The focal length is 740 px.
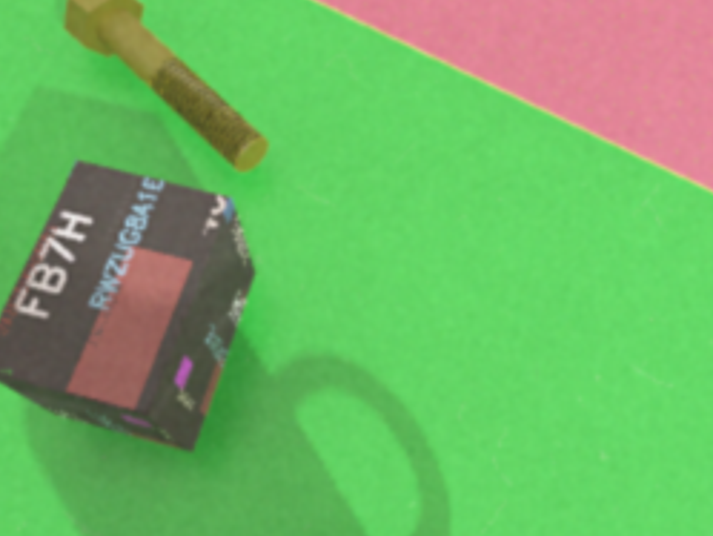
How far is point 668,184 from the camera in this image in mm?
336

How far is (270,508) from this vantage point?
28.1 centimetres

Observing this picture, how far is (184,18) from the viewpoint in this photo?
373 millimetres

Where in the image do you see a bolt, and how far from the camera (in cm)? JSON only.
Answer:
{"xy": [118, 30], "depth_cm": 33.8}

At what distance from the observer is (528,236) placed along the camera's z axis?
0.33 meters

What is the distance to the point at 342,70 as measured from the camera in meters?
0.36

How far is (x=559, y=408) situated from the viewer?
29.6 cm

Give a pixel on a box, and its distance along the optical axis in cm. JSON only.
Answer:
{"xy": [124, 305], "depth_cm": 23.8}

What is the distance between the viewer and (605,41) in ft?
4.98

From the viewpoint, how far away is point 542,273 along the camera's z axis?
1.045ft
